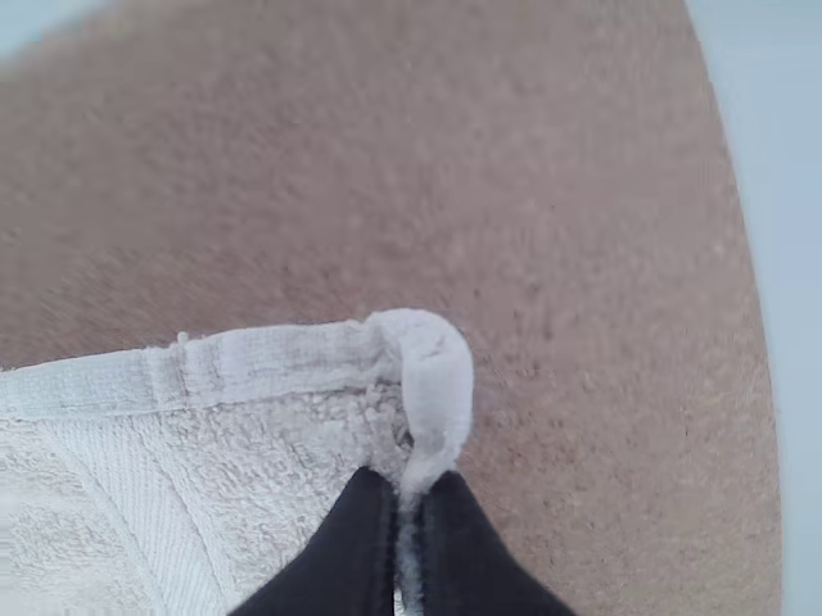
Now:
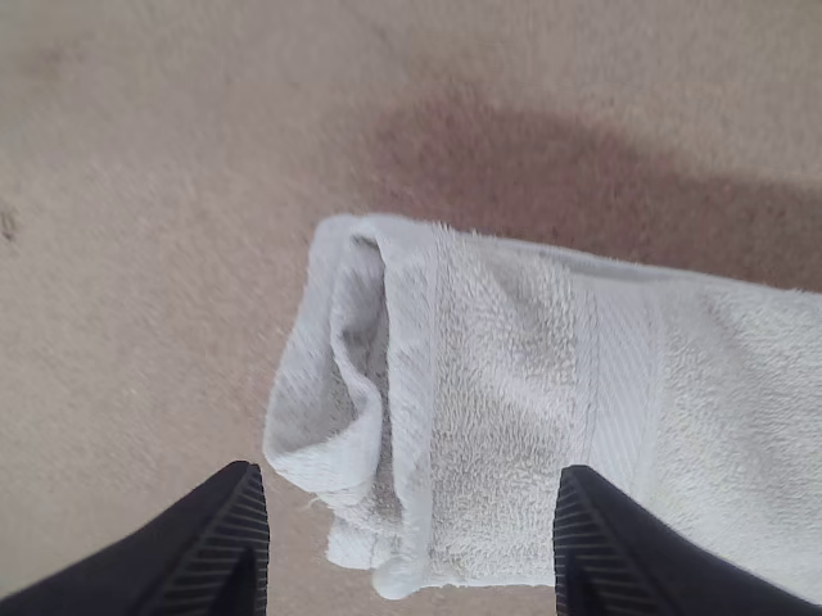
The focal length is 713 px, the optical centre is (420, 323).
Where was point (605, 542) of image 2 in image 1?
on the gripper
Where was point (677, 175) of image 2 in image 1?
out of view
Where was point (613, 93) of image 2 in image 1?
out of view
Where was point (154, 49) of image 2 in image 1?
out of view
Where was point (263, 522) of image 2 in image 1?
on the gripper
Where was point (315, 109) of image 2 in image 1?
out of view
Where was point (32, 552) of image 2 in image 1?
out of view
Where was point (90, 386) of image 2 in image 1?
out of view
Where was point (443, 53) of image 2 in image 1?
out of view
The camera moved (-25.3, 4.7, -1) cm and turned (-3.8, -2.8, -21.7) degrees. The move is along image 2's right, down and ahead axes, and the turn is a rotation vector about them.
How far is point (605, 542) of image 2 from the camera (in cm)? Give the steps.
Same point in image 1: it moves with the camera, so can't triangulate
Depth ≈ 7.2 cm
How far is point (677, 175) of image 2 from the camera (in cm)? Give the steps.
Same point in image 1: out of view, so can't triangulate
Depth ≈ 20.5 cm
